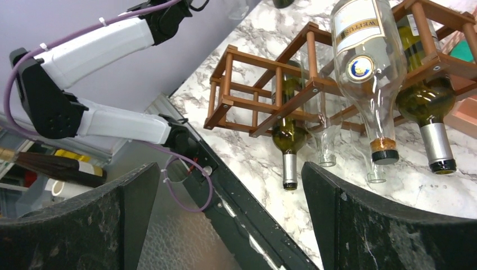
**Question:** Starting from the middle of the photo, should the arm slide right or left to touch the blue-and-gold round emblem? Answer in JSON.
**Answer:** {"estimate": "right"}

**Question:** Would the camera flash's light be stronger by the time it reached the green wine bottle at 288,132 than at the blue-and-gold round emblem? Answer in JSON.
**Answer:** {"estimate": "no"}

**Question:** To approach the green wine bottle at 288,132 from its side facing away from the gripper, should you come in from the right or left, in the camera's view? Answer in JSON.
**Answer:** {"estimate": "right"}

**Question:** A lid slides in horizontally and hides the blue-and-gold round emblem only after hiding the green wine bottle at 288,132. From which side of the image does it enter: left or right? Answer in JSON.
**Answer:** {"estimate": "left"}

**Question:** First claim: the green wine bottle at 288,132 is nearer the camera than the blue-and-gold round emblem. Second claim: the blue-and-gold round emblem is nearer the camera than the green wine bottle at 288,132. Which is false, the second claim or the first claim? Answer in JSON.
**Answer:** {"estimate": "the first claim"}

